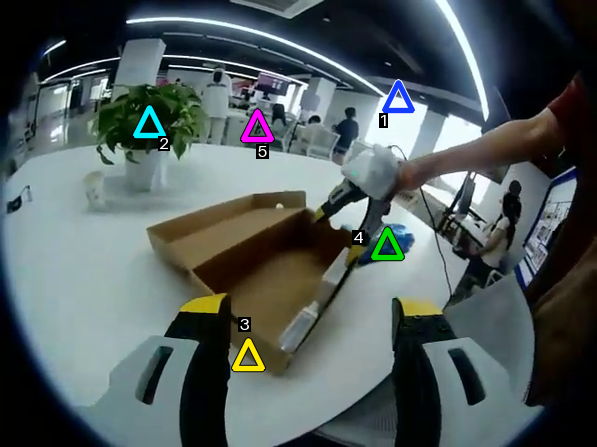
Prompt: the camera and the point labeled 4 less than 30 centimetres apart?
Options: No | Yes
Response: No

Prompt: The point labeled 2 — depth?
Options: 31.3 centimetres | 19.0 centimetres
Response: 31.3 centimetres

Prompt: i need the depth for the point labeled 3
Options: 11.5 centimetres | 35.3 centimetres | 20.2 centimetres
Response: 20.2 centimetres

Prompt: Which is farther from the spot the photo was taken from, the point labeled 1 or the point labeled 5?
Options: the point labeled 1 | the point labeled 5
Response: the point labeled 1

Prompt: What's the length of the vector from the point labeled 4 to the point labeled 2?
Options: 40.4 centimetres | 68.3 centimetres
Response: 68.3 centimetres

